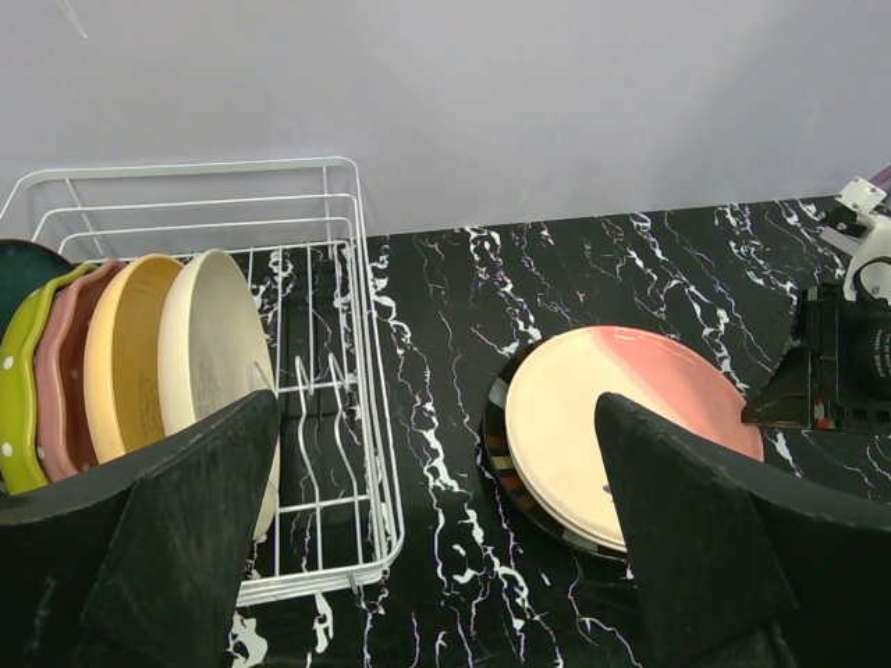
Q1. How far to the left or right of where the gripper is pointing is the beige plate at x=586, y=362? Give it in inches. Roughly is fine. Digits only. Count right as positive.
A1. 5

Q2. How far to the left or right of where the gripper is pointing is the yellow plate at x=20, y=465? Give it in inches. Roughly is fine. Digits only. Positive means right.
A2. -8

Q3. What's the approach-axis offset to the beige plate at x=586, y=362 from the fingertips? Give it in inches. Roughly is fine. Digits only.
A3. 9

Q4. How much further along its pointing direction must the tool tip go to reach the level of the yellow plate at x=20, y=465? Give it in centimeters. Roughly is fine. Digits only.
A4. 4

